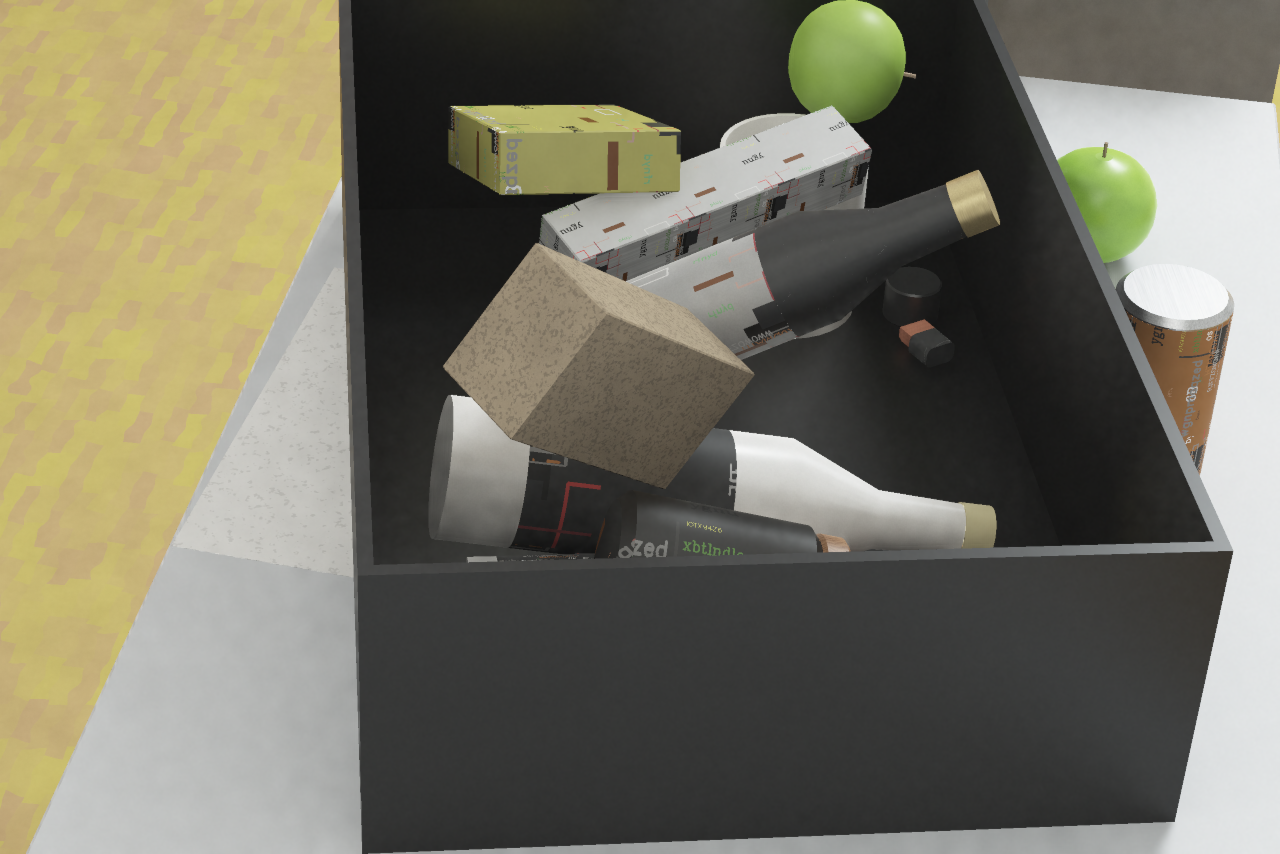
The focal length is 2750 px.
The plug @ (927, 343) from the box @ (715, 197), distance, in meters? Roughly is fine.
My estimate is 0.2 metres.
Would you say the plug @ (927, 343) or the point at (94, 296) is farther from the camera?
It would be the point at (94, 296).
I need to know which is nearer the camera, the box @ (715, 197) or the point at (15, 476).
The box @ (715, 197) is closer to the camera.
